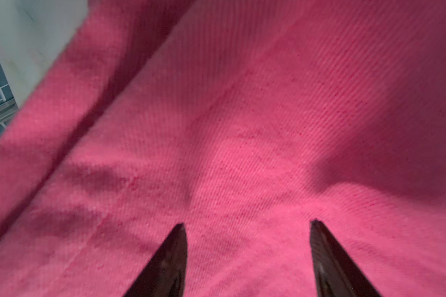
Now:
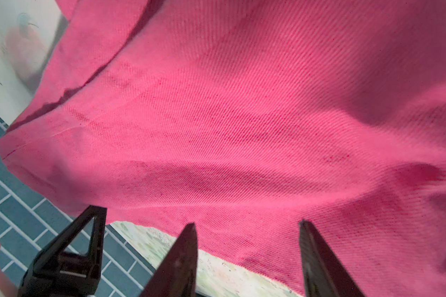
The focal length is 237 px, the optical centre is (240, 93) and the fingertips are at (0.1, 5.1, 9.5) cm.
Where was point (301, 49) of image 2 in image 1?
[341, 82]
